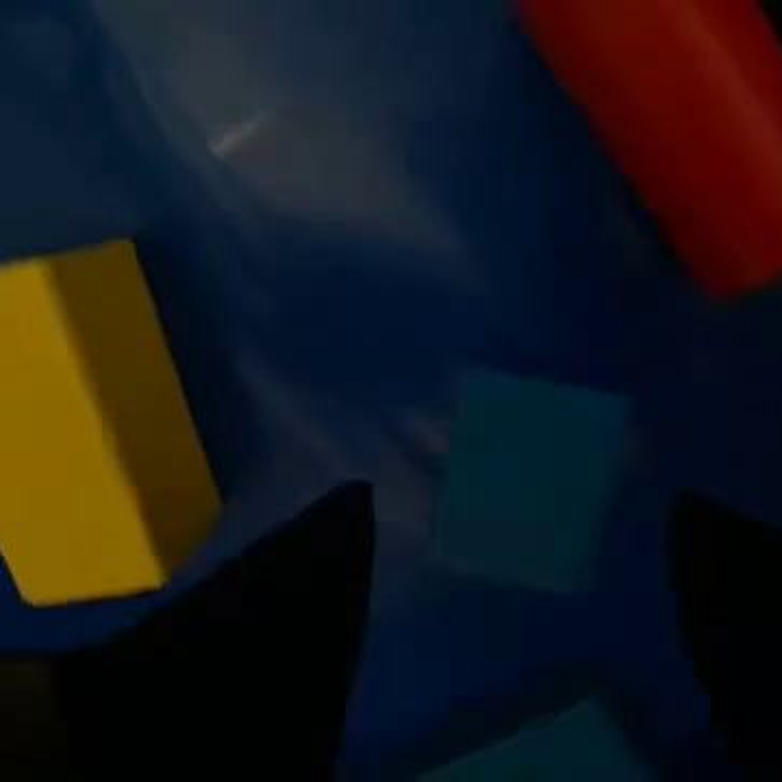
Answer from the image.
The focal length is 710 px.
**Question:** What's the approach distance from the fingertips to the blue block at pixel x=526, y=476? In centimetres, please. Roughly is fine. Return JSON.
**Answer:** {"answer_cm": 3}

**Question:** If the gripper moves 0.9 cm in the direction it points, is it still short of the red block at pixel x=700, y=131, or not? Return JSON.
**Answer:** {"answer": true}

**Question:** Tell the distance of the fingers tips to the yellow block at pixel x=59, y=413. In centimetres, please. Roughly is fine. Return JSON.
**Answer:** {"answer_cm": 8}

